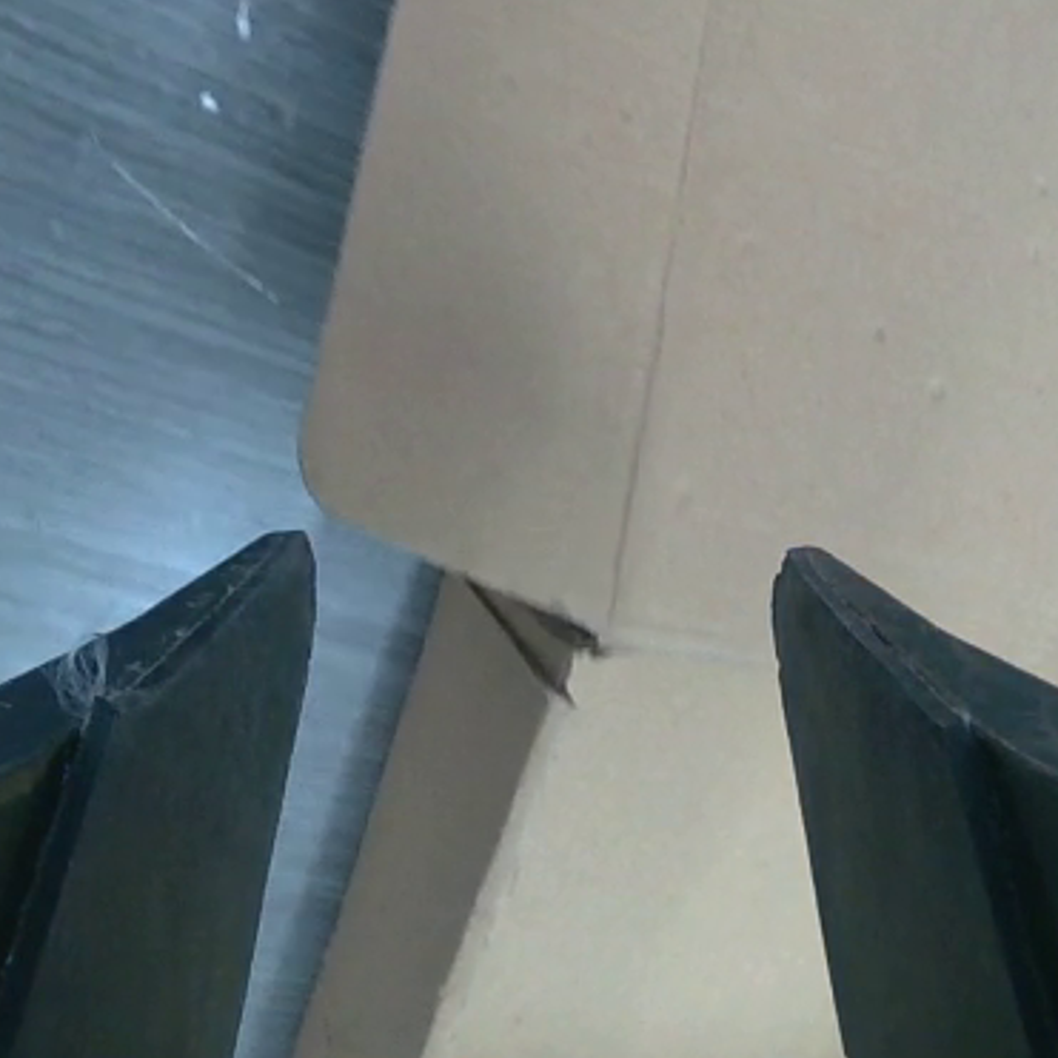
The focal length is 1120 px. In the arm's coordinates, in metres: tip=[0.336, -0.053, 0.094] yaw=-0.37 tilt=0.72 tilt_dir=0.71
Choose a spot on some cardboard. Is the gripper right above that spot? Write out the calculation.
Cardboard: pixel (911, 158)
Going straight down, the gripper lands at: (472, 492)
Error right in the image: about 0.102 m
Error up in the image: about 0.049 m
Image right, in the arm's axes = (cos(yaw), sin(yaw)) = (cos(-0.37), sin(-0.37)) = (0.932, -0.362)
Image up, in the arm's axes = (-sin(yaw), cos(yaw)) = (0.362, 0.932)
Move = error right * image right + error up * image up = 0.102 * (0.932, -0.362) + 0.049 * (0.362, 0.932) = (0.113, 0.009) m
Target = tip + move = (0.336, -0.053) + (0.113, 0.009) = (0.449, -0.044) m
Length of the move = sqrt(0.113^2 + 0.009^2) = 0.113 m
Lined up (within 0.02 m)? 0.113 >= 0.02, so no
